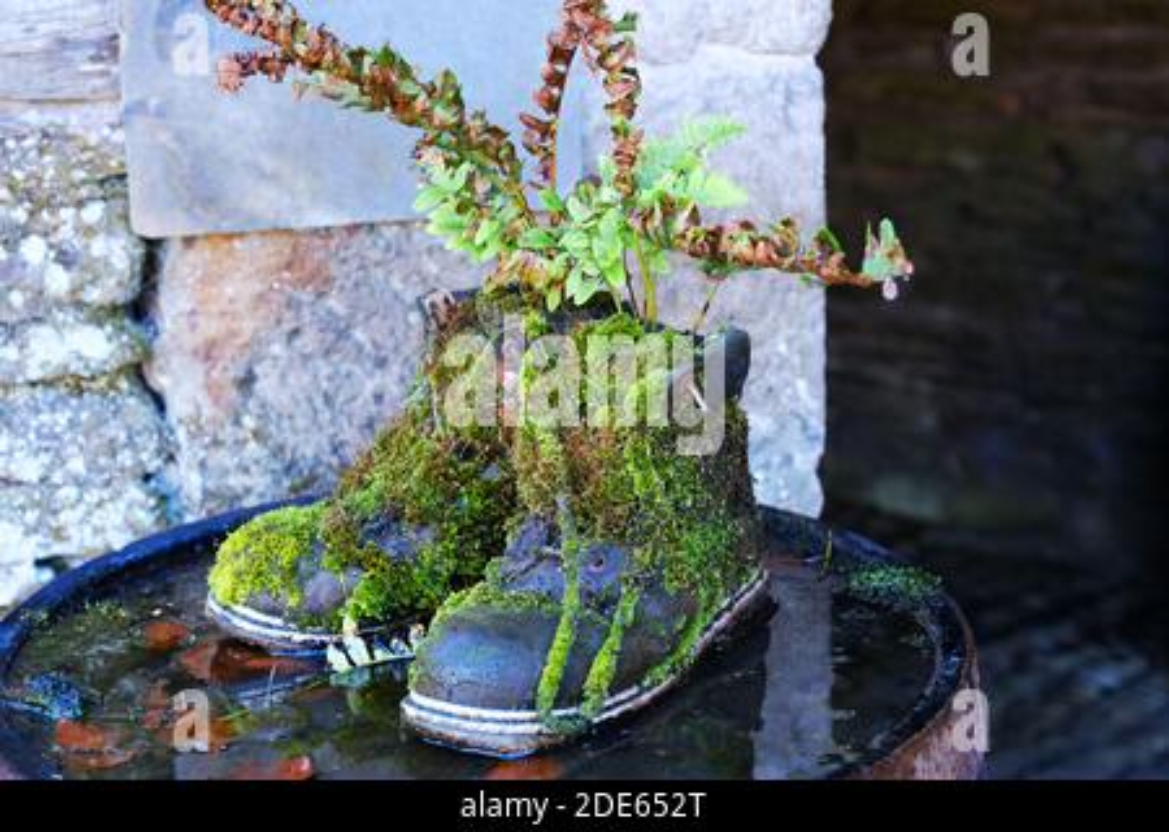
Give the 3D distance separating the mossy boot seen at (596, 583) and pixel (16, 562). 0.50 m
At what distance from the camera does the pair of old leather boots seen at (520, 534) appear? 1.41 m
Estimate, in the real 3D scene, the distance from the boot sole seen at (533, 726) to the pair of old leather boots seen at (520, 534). 0.12 m
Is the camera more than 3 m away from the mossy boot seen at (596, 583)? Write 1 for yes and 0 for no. 0
